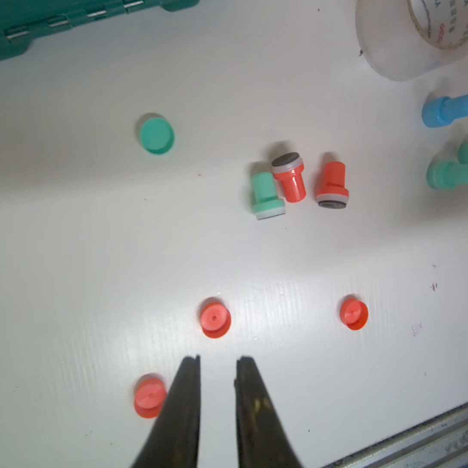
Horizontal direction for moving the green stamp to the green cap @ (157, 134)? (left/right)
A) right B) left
B
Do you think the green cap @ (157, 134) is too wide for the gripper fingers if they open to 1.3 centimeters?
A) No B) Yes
B
